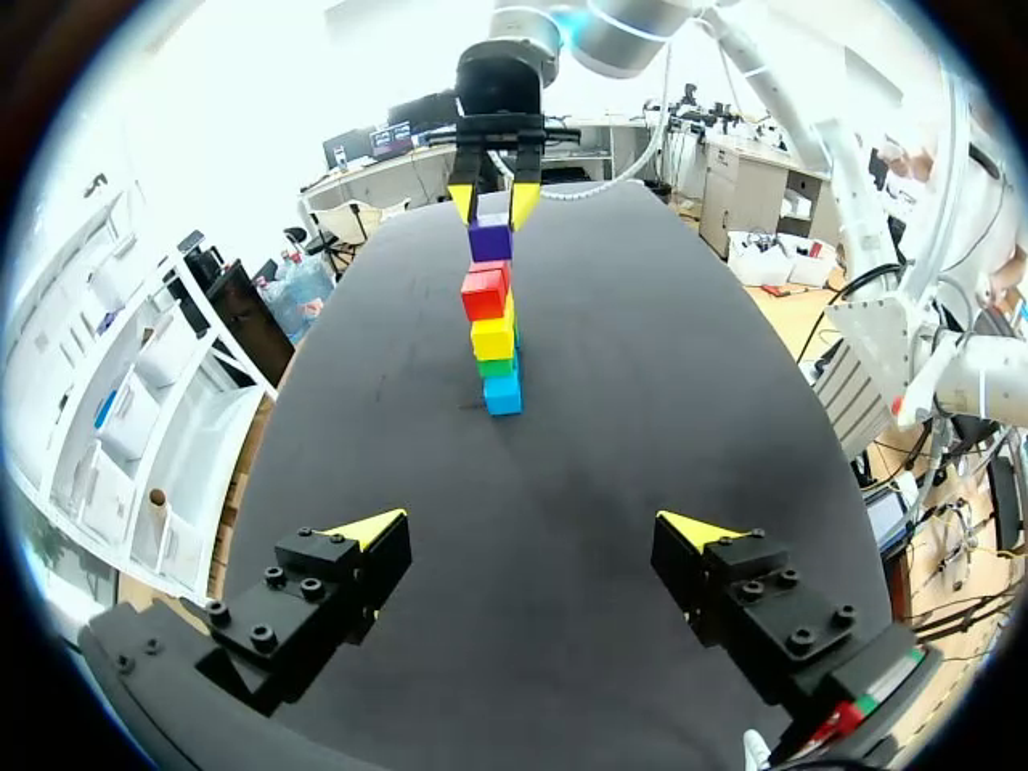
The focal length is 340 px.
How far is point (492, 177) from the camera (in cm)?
203.2
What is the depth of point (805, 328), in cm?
137.4
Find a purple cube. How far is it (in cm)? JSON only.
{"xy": [490, 228], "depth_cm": 23.0}
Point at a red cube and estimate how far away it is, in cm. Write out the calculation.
Pixel: (484, 293)
Edges: (461, 297), (505, 294)
Size in the image = √((505 − 461)² + (297 − 294)²) = 44 px
Actual size ≈ 3.4 cm
Distance = focal length × actual size / size in the image = 340 × 3.4 / 44 = 26.3 cm
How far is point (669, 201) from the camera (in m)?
2.251
